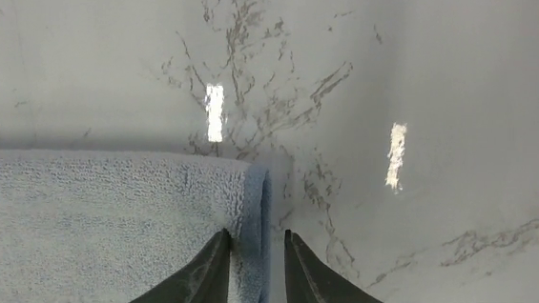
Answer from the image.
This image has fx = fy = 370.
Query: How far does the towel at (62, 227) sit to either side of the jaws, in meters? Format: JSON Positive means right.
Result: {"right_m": -0.092}
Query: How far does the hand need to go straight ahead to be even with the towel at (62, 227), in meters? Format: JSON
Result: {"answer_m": 0.020}
